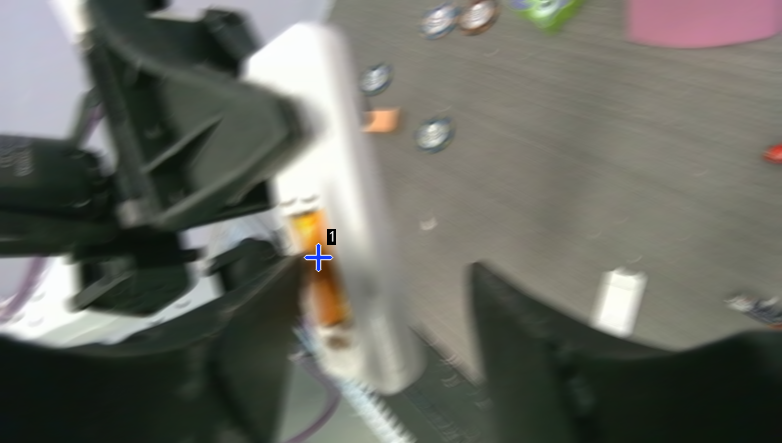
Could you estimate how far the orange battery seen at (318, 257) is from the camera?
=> approximately 14.5 cm
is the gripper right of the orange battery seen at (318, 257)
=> yes
